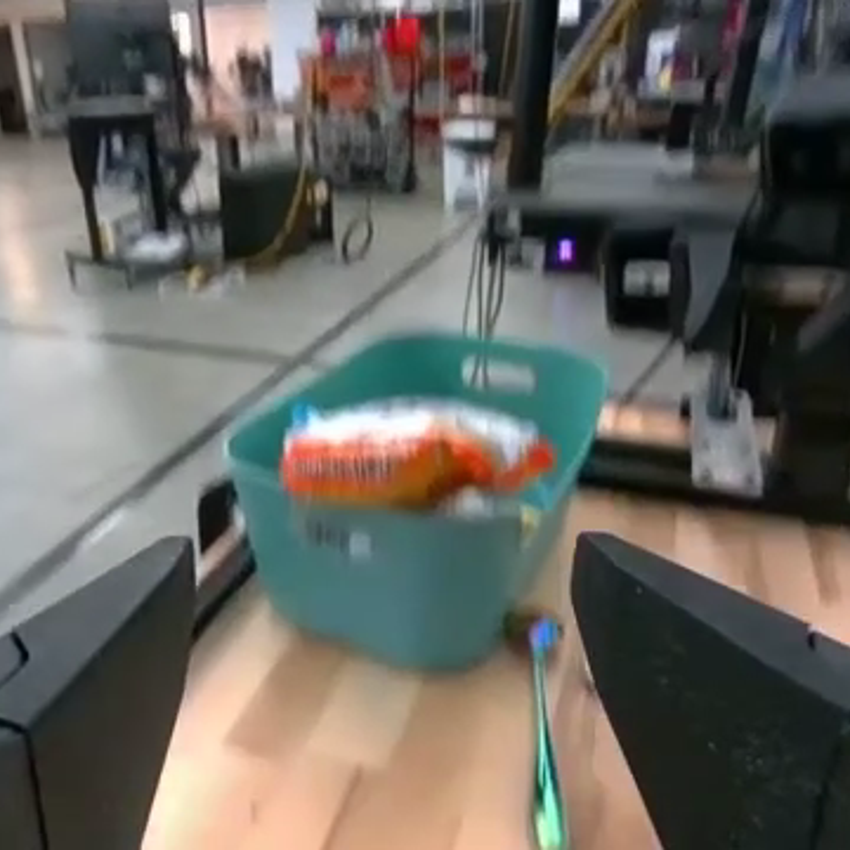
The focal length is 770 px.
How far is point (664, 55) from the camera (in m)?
3.264
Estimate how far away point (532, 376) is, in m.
0.605
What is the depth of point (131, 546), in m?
2.106
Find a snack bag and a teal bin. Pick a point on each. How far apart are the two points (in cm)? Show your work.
Snack bag: at (397, 452), depth ≈ 35.8 cm
Teal bin: at (397, 582), depth ≈ 41.1 cm
Offset across the image ≈ 7.1 cm
Depth offset = 41.1 - 35.8 = 5.3 cm
Total distance = √(offset across the image² + depth offset²) = √(7.1² + 5.3²) = 8.9 cm
